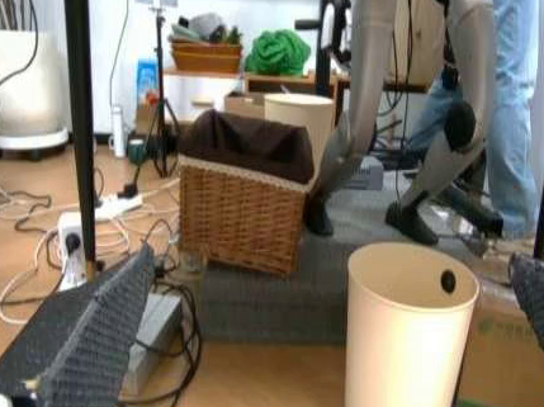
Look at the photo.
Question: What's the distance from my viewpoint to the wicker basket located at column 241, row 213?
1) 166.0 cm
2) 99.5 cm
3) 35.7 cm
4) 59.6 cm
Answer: 2) 99.5 cm

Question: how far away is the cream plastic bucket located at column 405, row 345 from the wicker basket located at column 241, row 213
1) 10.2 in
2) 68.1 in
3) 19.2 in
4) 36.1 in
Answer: 3) 19.2 in

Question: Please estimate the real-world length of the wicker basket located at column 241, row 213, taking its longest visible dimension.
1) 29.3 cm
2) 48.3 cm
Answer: 1) 29.3 cm

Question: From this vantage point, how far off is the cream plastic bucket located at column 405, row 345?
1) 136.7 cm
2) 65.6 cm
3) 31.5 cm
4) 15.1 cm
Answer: 2) 65.6 cm

